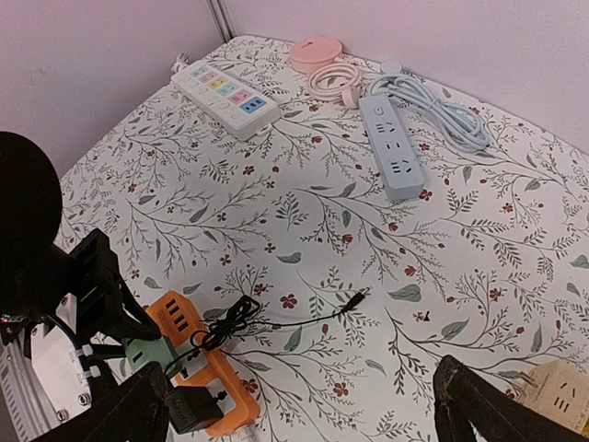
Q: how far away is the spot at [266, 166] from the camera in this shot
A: 42.8 centimetres
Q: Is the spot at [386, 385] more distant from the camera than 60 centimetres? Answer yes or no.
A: no
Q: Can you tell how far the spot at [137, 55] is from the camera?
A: 59.6 centimetres
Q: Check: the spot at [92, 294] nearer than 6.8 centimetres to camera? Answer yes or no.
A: no
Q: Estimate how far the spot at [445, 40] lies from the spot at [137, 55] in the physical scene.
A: 63.9 centimetres
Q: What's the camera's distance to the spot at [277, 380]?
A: 27.5 centimetres
